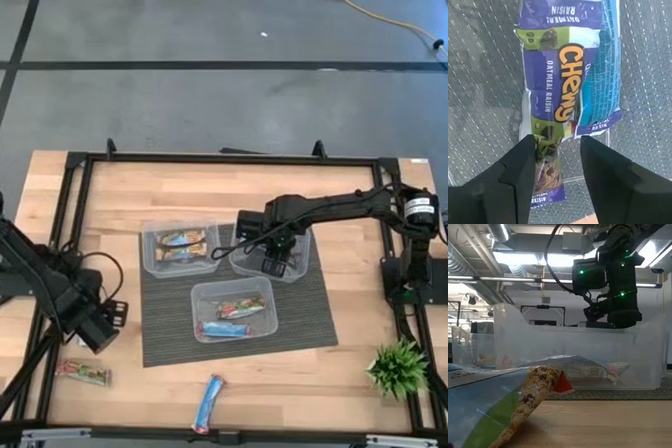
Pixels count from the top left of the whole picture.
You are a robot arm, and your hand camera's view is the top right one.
### Please estimate the fingertips' distance from the purple-blue granola bar at x=557, y=93. Tell me briefly.
roughly 35 millimetres

